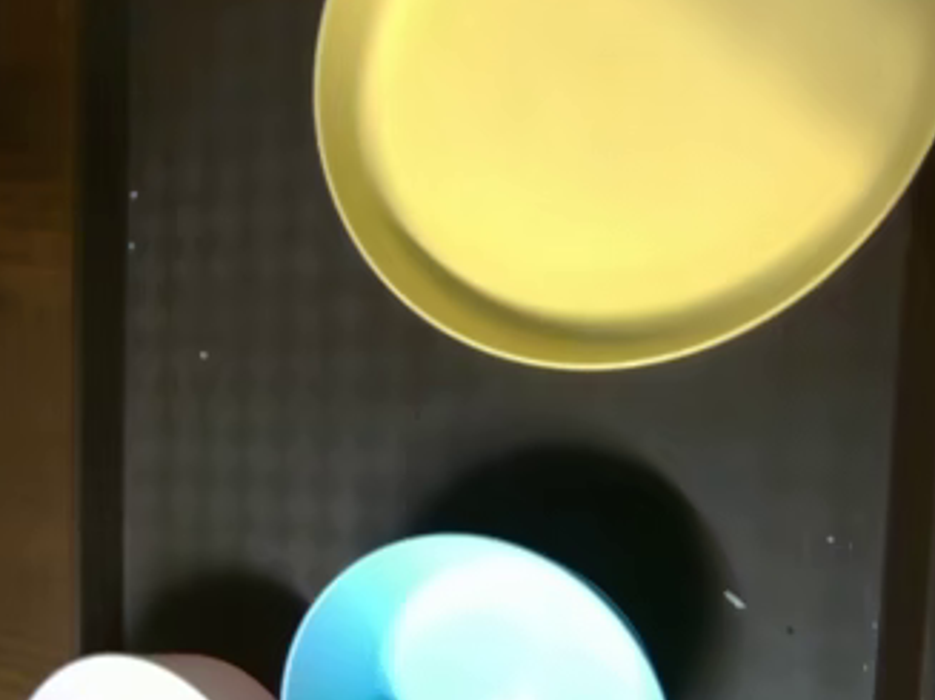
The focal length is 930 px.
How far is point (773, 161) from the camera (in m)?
0.262
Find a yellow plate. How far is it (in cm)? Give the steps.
Pixel: (624, 135)
Edge pixels: (324, 165), (919, 165)
Size in the image = 919 - 324 = 595 px
True size ≈ 17.4 cm
Depth = focal length × true size / size in the image = 930 × 17.4 / 595 = 27.2 cm
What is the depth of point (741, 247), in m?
0.268
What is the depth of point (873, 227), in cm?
23.7
